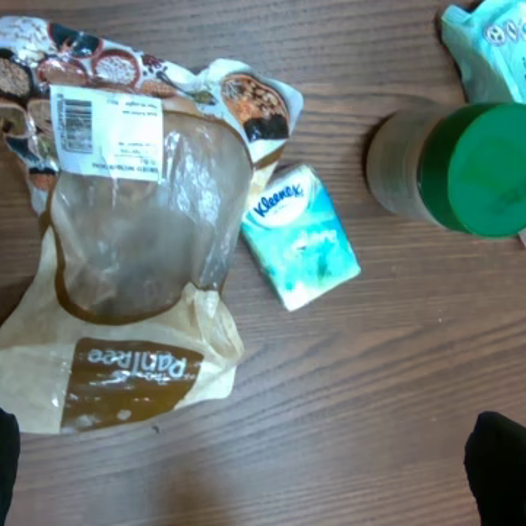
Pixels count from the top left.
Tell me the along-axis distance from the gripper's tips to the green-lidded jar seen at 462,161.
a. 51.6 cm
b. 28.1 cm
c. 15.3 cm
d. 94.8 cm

c.

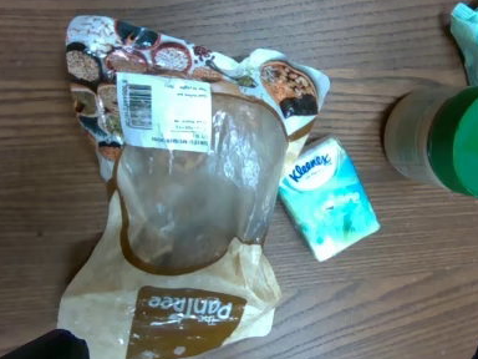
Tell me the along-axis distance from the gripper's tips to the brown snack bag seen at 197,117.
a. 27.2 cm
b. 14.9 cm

b.

